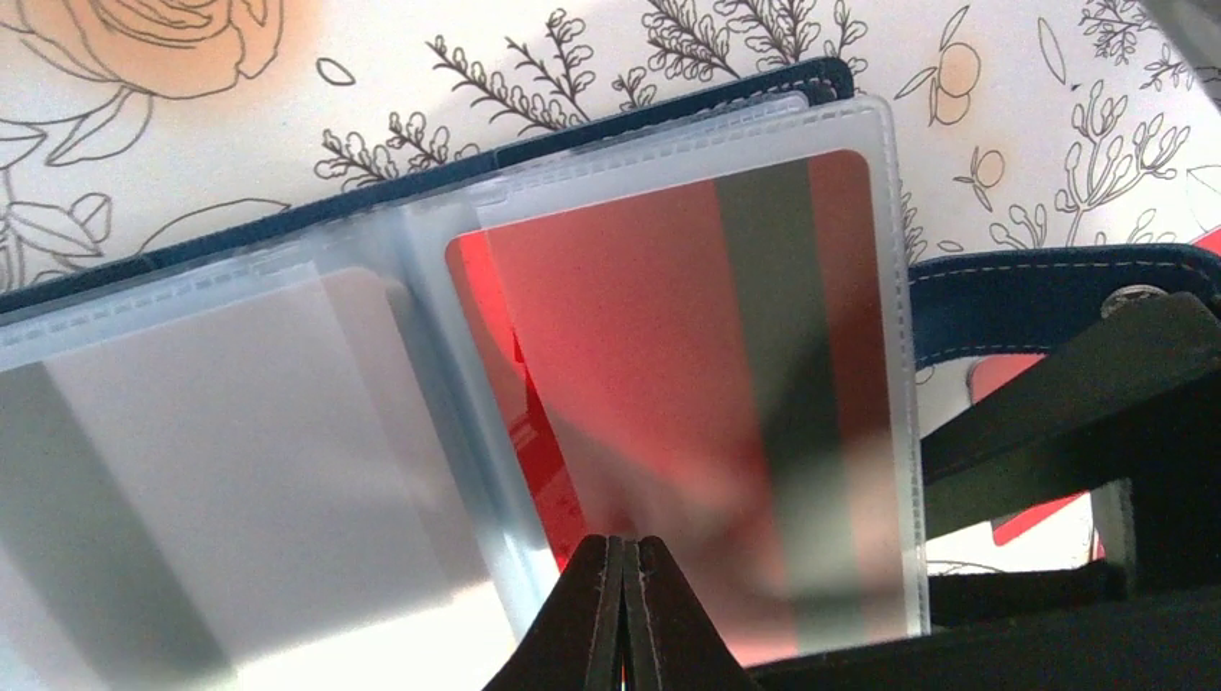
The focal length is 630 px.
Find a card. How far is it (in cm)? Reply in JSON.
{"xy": [671, 308], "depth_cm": 8.1}
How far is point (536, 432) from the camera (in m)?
0.090
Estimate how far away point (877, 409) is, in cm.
8.6
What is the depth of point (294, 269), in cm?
7.5
